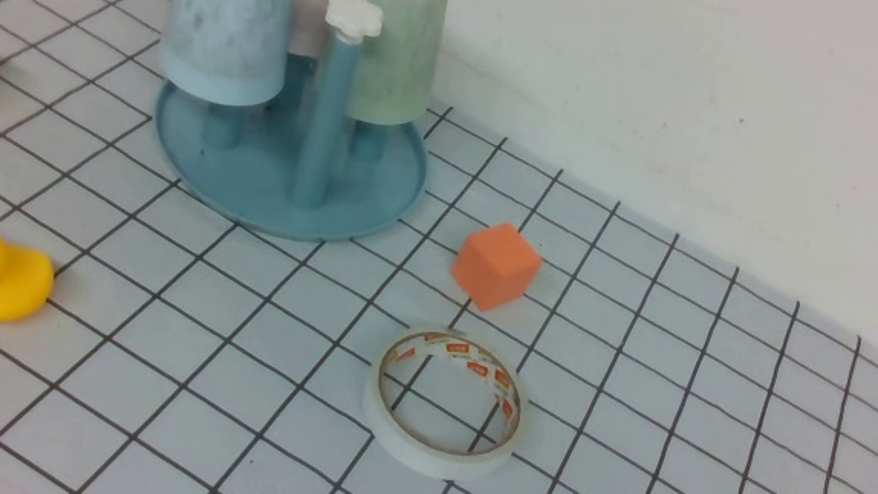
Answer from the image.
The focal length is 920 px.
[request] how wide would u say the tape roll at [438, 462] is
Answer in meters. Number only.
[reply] 0.088
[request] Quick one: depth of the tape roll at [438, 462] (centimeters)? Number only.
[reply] 49.1
